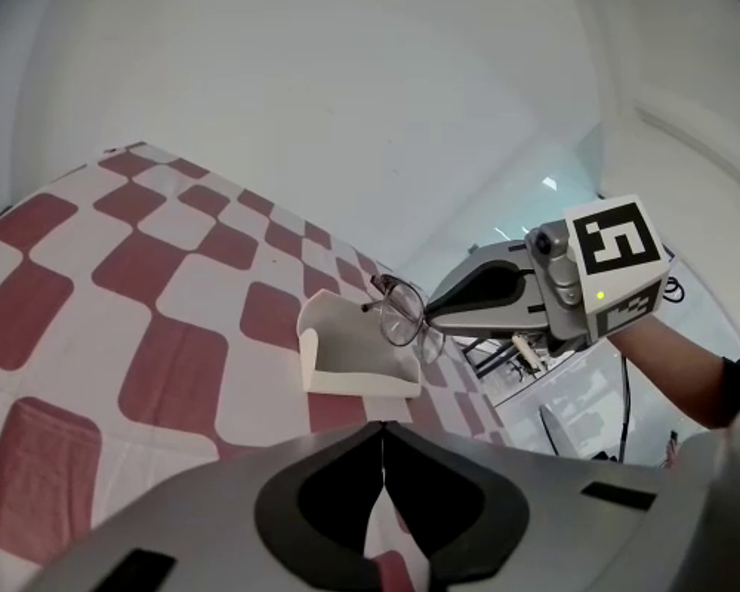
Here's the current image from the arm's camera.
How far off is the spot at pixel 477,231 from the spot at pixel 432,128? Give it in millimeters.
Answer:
763 millimeters.
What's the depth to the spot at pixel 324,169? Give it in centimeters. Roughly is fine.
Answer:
90 centimeters.
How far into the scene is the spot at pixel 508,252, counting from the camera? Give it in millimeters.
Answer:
185 millimeters.
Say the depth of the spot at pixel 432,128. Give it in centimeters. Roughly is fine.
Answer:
89 centimeters.
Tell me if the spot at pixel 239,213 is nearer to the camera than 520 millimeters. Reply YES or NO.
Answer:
YES.
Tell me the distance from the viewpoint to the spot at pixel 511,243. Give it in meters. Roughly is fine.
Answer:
0.19 meters.
